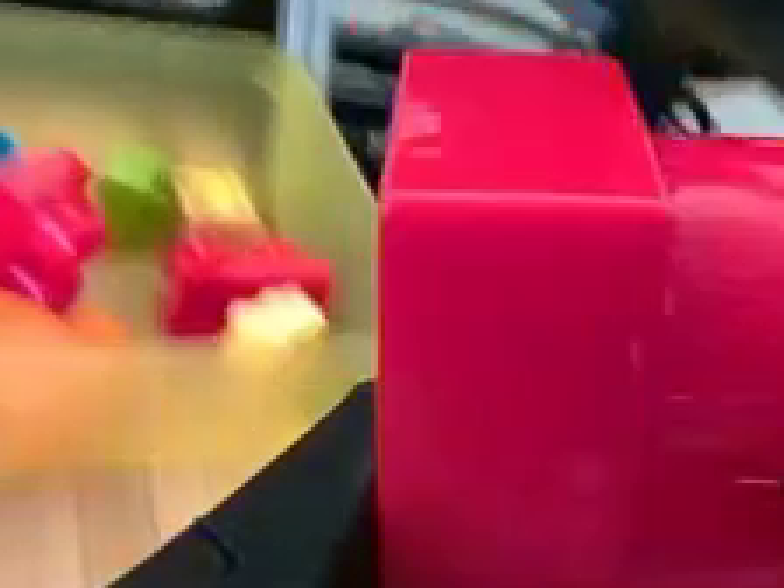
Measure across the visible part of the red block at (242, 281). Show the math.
Real size ≈ 6.3 cm
Edge pixels: (166, 281), (330, 281)
Size in pixels = 330 - 166 = 164 px
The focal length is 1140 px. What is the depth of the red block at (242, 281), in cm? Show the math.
Distance = focal length × real size / size in pixels = 1140 × 6.3 / 164 = 43.8 cm
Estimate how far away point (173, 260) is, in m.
0.444
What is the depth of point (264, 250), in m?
0.456
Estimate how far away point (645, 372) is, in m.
0.073
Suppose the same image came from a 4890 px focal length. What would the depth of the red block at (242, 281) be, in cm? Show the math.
Distance = focal length × real size / size in pixels = 4890 × 6.3 / 164 = 187.8 cm
